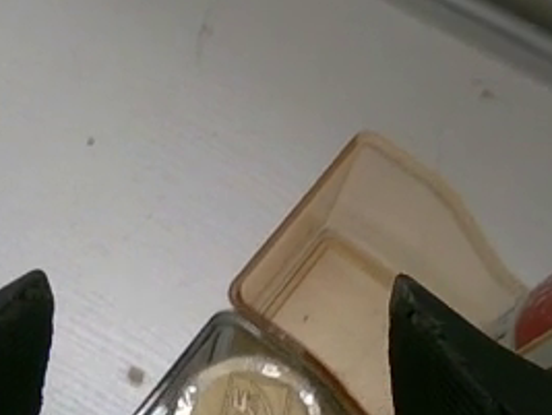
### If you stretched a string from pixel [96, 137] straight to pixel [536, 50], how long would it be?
~225 mm.

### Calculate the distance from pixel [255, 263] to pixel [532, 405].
~165 mm.

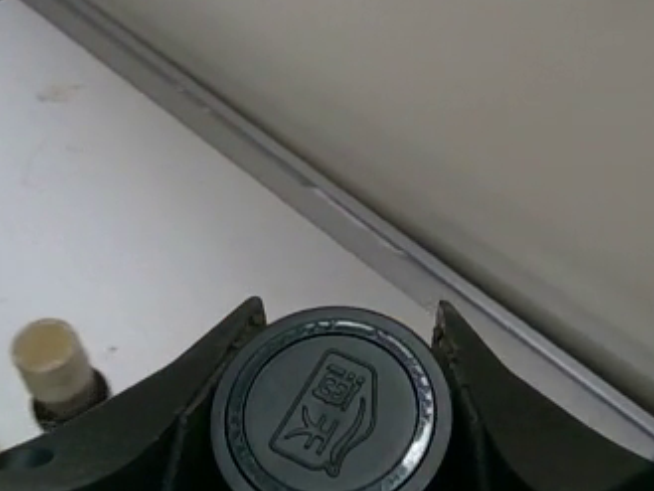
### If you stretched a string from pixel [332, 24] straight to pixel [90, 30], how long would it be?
~315 mm.

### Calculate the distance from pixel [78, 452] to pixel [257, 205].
~521 mm.

